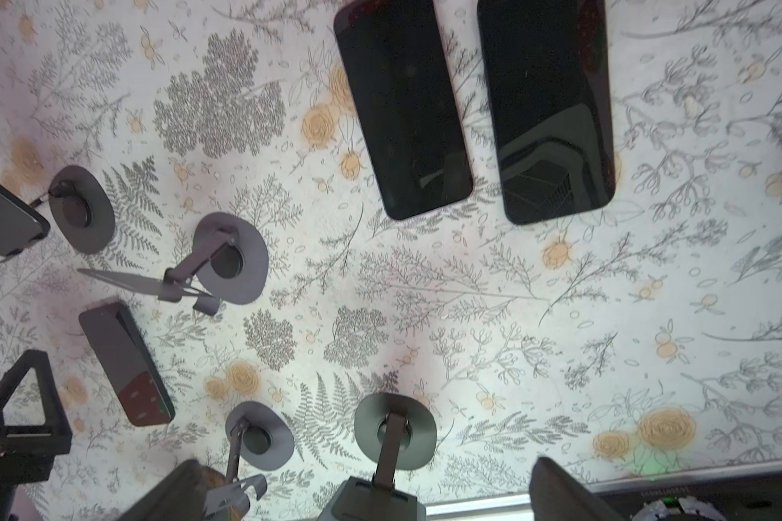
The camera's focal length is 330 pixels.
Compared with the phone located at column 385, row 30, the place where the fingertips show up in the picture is lower.
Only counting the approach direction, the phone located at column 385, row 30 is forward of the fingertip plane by 22.5 centimetres.
